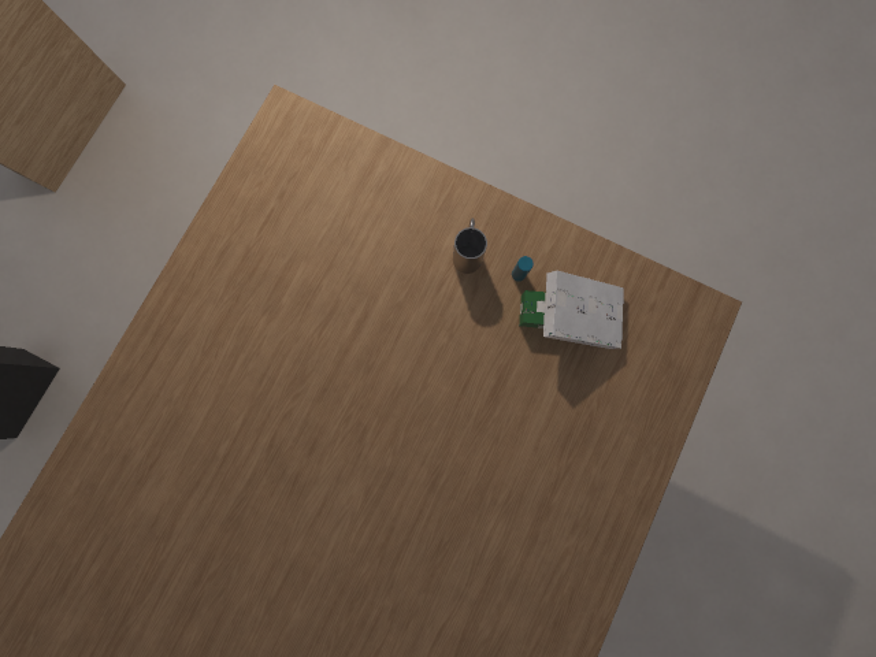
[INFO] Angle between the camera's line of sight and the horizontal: 81°
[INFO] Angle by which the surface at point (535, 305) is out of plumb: 90°
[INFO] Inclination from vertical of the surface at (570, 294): 63°
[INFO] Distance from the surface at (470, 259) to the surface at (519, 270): 0.109 m
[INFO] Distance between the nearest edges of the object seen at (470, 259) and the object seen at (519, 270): 0.070 m
